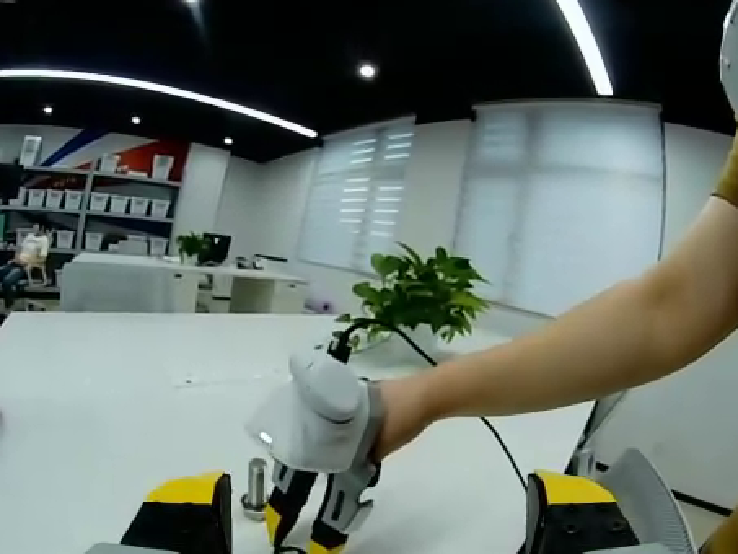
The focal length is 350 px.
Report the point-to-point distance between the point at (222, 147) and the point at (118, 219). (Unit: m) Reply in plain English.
About 2.1 metres apart.
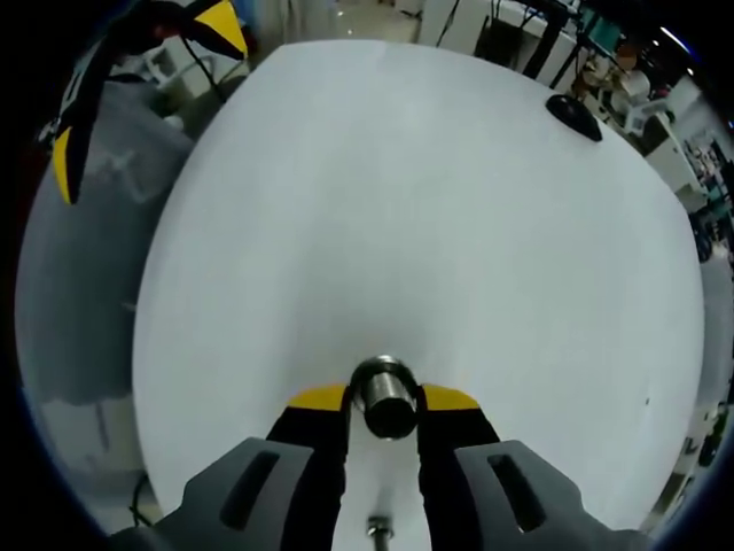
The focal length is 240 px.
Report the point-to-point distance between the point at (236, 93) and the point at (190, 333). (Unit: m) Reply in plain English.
About 0.3 metres apart.
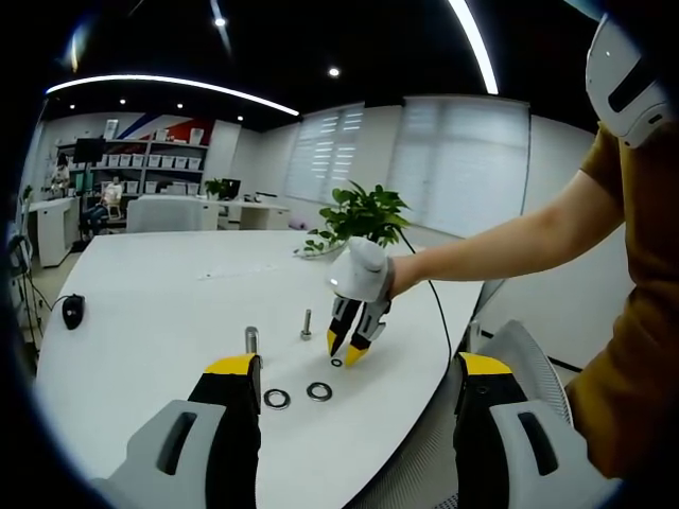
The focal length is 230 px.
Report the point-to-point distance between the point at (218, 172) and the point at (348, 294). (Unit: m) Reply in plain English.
About 5.6 metres apart.
